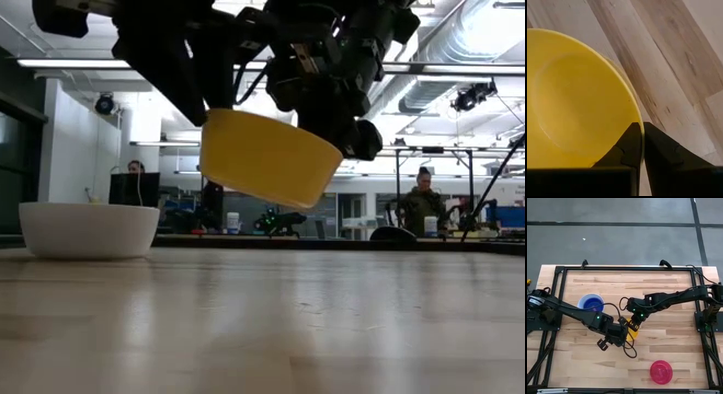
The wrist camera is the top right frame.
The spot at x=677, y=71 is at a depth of 184 mm.
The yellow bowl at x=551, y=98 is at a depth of 140 mm.
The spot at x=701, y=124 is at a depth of 177 mm.
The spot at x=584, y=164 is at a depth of 137 mm.
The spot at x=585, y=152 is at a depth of 142 mm.
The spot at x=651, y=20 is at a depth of 191 mm.
